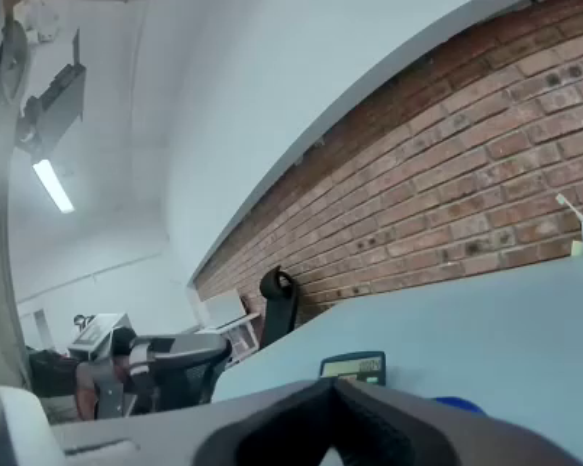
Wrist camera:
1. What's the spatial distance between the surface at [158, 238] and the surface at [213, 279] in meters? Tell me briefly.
~1.54 metres
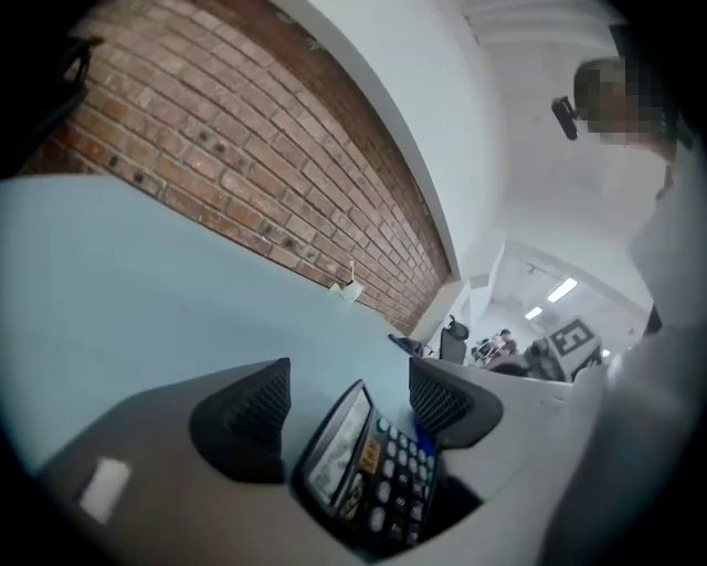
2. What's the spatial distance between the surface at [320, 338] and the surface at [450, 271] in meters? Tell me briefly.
~1.68 metres
